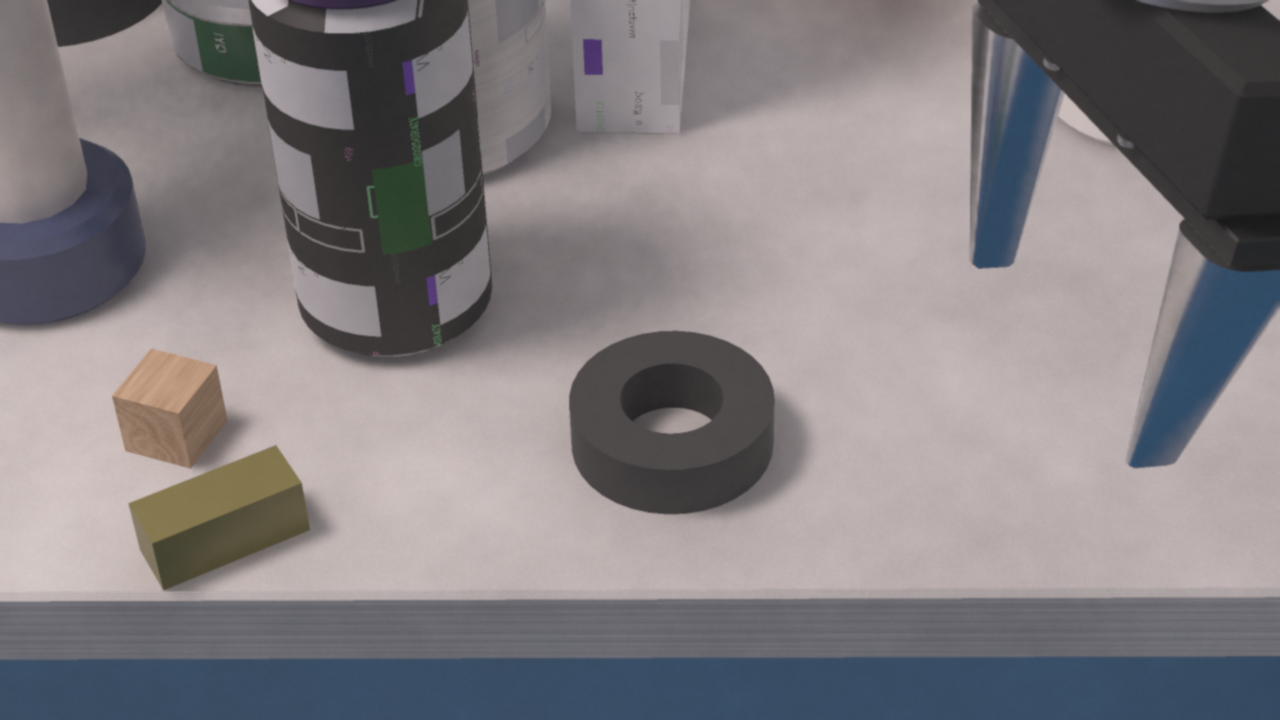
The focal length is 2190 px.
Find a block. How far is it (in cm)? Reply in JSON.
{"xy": [219, 517], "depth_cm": 64.1}
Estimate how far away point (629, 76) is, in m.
0.796
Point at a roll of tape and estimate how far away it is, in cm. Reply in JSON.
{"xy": [672, 458], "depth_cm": 65.6}
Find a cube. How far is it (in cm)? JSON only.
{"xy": [170, 408], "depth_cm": 67.1}
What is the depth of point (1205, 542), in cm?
65.2
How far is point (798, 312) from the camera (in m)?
0.735
